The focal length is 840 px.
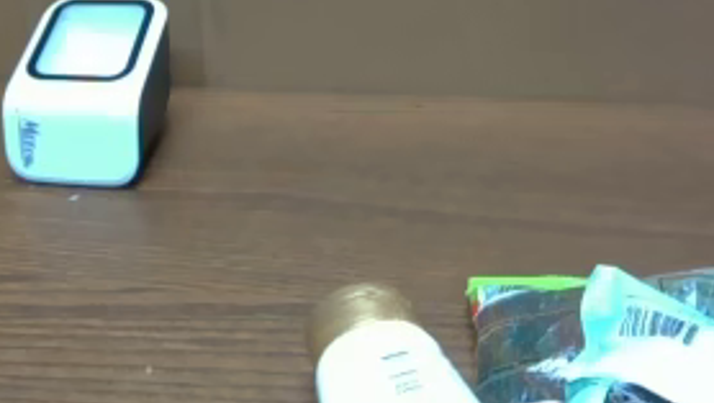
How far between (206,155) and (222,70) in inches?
4.90

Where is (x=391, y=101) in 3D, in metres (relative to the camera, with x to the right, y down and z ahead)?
(0.023, -0.075, 0.633)

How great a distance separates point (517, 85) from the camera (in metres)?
0.638

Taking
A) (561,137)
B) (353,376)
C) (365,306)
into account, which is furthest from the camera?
(561,137)

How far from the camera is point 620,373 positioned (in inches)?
11.80

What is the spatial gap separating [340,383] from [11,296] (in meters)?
0.194

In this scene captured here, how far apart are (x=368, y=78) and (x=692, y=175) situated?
0.226 m

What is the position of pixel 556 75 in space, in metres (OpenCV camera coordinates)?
(0.138, -0.092, 0.632)

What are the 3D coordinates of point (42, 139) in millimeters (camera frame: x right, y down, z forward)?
(-198, -38, 500)

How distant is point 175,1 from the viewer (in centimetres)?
62.5

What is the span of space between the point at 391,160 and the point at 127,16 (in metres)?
0.201

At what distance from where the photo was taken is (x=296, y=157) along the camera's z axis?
55.3 cm

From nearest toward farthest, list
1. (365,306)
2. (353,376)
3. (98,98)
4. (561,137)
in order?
(353,376)
(365,306)
(98,98)
(561,137)

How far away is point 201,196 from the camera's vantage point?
0.507 metres

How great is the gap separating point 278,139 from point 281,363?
0.223m

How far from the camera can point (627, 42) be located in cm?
61.5

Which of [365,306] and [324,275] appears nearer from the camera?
[365,306]

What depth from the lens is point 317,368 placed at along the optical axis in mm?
340

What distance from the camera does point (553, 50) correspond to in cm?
62.2

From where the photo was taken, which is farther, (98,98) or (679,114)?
(679,114)

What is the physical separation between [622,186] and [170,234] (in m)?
0.266

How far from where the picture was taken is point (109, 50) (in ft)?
1.718
